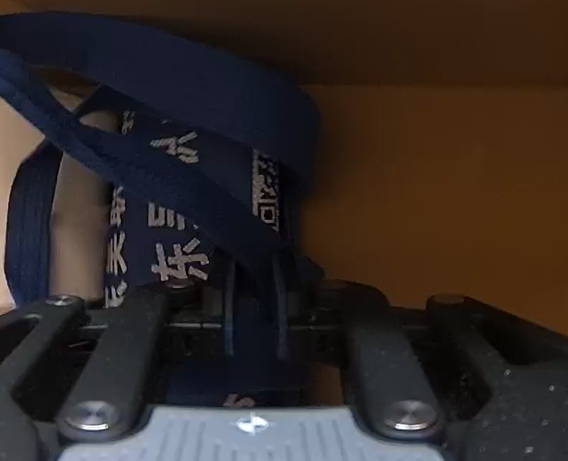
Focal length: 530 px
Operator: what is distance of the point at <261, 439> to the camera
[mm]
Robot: 60 millimetres.
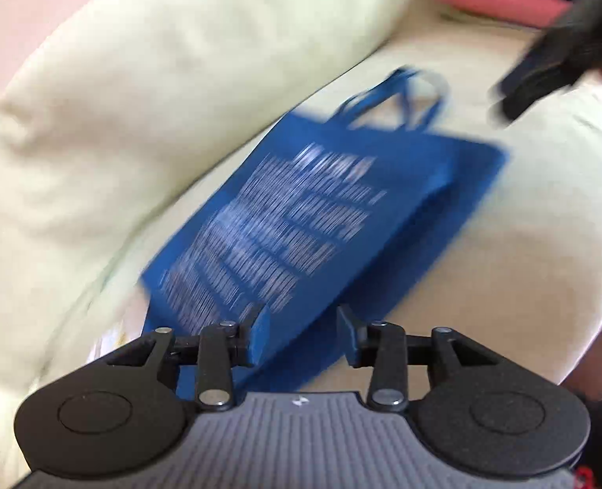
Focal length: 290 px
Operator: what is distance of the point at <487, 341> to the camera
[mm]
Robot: 141 millimetres.
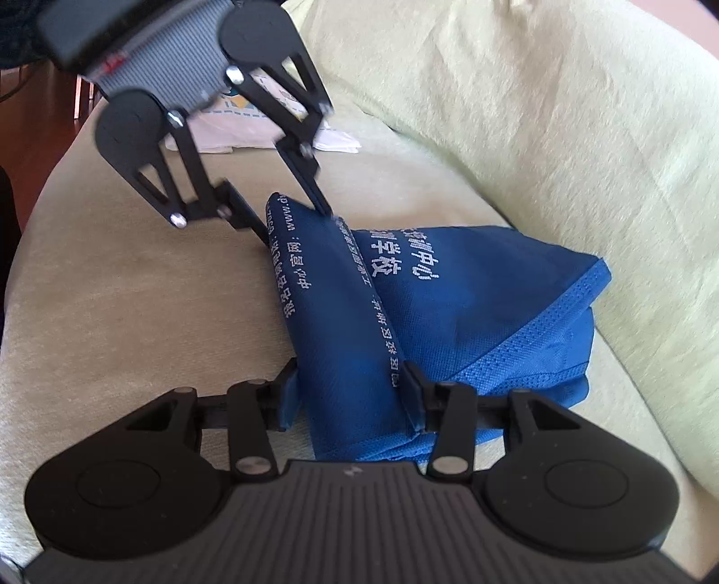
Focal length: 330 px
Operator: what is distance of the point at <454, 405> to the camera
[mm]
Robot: 81 millimetres.
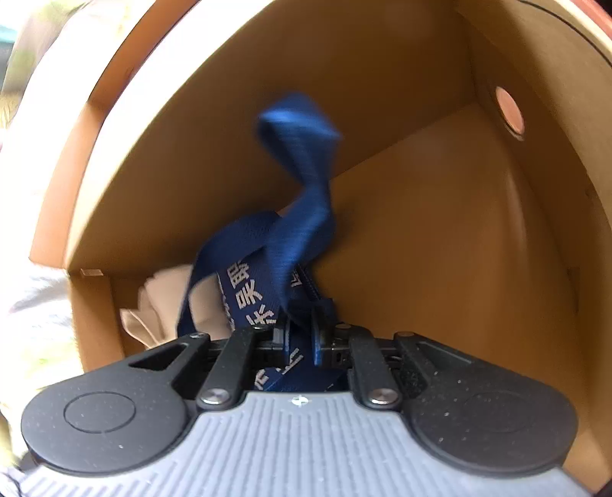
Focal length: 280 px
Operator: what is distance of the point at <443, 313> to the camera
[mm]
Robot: 139 millimetres.
